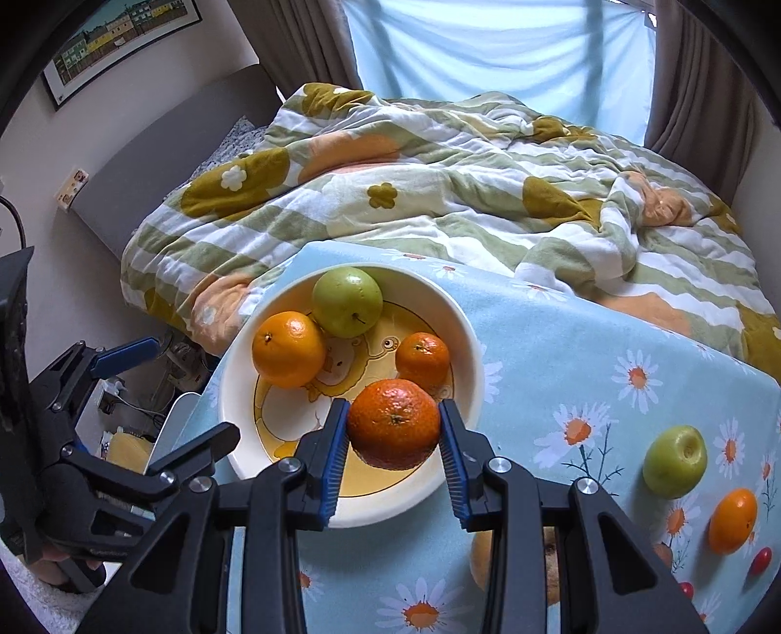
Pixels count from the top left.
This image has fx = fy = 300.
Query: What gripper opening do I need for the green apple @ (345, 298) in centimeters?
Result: ~5.3 cm
